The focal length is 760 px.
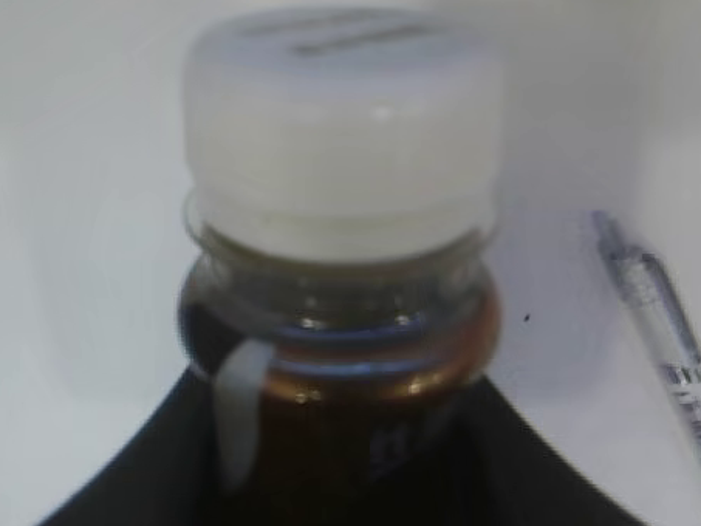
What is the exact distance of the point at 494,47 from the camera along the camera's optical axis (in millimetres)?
263

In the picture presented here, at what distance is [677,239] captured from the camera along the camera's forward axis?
0.28 metres

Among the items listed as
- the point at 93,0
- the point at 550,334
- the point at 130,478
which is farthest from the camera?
the point at 550,334

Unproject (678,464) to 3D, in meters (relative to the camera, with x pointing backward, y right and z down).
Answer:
(-0.286, 0.117, 0.072)

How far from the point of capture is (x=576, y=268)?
0.28 meters

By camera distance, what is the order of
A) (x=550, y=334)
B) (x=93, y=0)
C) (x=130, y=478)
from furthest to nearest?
(x=550, y=334) > (x=93, y=0) > (x=130, y=478)

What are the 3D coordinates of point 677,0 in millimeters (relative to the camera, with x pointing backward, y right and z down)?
(-264, 113, -91)

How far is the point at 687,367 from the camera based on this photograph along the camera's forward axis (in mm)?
272

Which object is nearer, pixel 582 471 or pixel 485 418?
pixel 485 418

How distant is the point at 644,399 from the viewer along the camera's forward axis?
0.926 feet

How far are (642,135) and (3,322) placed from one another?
0.24 metres

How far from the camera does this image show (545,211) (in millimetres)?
273

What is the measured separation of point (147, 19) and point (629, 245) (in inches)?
7.34

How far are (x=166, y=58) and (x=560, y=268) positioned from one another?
15.9 cm

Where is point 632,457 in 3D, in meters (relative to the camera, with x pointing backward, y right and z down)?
(-0.285, 0.101, 0.069)

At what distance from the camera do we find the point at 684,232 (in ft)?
0.90

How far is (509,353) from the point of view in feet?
0.92

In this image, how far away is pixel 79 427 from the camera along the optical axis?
27.9 centimetres

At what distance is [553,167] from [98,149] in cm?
16.1

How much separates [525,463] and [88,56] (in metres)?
0.23

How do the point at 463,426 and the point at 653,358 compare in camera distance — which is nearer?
the point at 463,426

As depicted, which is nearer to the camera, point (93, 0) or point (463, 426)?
point (463, 426)
